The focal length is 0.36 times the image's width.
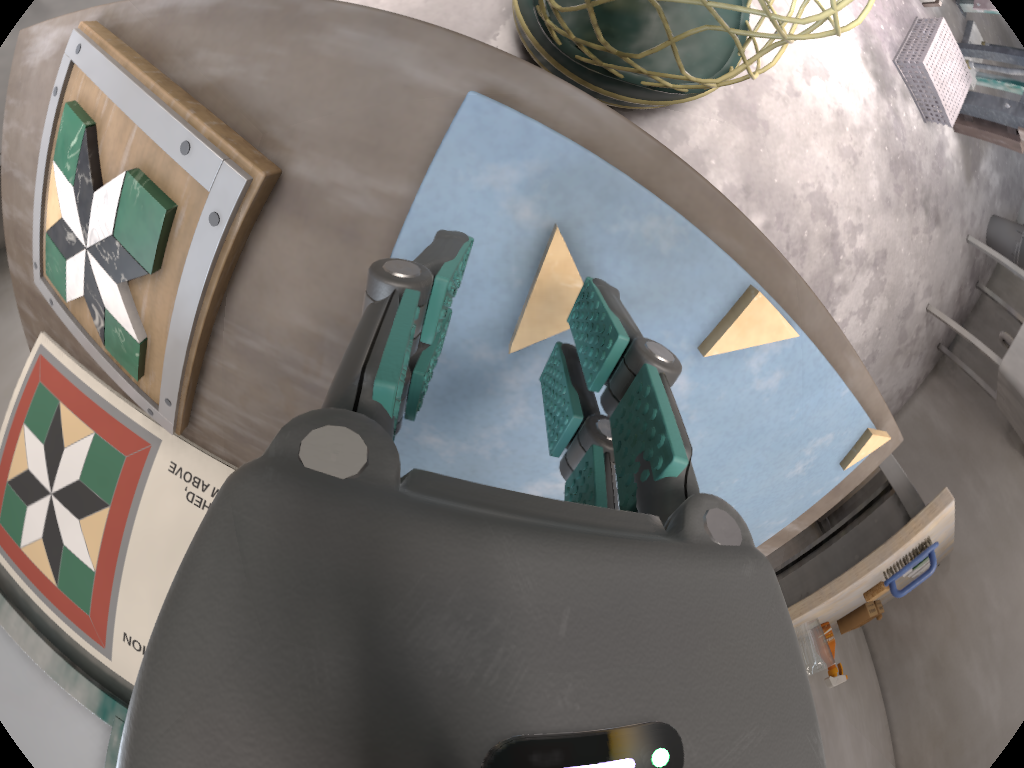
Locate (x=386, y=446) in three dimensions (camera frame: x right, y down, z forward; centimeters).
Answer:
(-1.5, 0.7, 4.2)

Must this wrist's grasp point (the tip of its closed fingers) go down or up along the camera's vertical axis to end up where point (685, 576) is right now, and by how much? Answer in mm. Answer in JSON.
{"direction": "down", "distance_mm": 40}

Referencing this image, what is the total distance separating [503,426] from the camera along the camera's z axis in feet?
0.749

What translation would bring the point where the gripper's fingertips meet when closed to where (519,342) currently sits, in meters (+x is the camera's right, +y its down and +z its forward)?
(0.005, -0.003, 0.053)

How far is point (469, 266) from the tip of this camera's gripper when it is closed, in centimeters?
5.9

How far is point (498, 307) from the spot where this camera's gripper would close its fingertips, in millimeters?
57

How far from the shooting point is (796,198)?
820 millimetres

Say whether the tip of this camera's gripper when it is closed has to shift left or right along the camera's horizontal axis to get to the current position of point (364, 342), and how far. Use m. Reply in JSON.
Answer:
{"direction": "left", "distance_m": 0.025}

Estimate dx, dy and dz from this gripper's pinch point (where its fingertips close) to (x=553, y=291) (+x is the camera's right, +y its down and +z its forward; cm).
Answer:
(2.0, -2.5, 3.7)

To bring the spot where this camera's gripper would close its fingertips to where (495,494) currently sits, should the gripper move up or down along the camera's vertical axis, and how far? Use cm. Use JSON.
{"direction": "down", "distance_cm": 3.1}

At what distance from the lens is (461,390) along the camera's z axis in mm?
212

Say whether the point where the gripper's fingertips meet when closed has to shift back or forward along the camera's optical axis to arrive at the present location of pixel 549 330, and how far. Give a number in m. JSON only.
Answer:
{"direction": "forward", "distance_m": 0.049}

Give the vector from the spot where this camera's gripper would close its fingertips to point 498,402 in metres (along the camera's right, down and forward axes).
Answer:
(-0.007, 0.028, 0.089)

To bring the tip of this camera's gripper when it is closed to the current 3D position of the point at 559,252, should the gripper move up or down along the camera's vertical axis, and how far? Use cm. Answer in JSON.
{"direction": "up", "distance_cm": 4.0}

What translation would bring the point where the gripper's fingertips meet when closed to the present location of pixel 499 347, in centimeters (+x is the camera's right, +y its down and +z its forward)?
(-0.6, -0.2, 6.7)

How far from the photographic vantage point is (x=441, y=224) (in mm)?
156

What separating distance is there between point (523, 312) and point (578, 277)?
0.031 metres

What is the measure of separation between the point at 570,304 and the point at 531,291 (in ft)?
0.063

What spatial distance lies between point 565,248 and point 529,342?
0.165ft

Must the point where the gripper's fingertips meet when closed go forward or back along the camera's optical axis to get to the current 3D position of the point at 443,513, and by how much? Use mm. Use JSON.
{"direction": "back", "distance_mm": 92}
